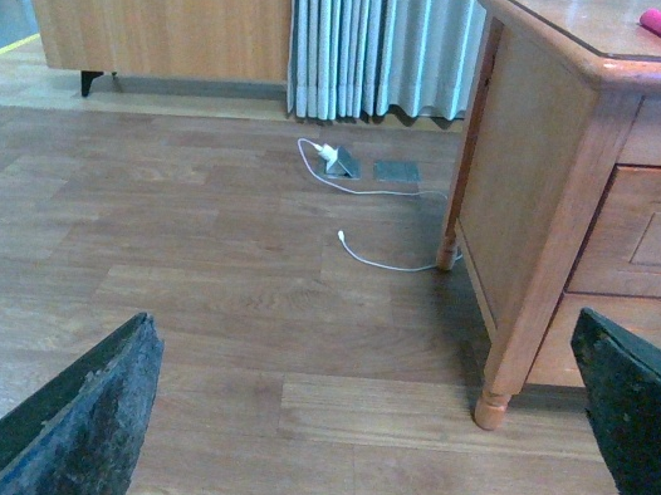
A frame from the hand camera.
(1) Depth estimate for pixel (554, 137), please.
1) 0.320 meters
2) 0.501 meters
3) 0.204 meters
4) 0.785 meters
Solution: 2
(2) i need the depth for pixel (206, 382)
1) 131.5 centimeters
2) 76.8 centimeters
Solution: 2
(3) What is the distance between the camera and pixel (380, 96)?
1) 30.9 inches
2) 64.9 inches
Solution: 2
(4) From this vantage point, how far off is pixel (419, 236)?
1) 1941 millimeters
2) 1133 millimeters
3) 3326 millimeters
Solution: 2
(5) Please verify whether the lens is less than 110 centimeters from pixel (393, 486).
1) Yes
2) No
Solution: 1
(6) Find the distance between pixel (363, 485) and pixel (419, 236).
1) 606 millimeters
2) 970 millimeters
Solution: 1
